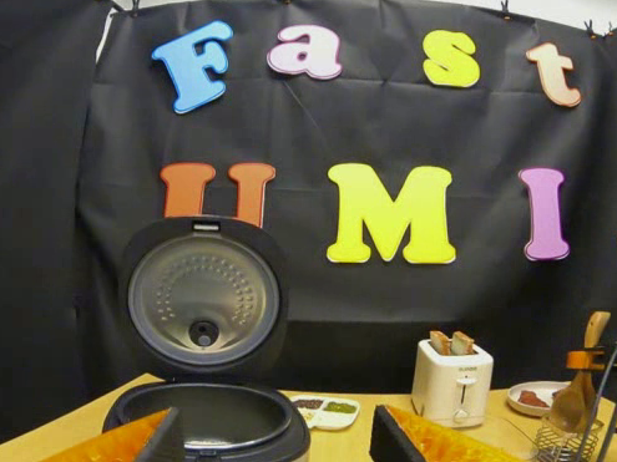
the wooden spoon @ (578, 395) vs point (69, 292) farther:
point (69, 292)
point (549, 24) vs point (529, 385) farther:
point (549, 24)
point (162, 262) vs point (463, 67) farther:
point (463, 67)
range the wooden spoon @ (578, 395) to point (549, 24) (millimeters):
1417
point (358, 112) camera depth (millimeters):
1083
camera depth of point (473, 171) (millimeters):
1056
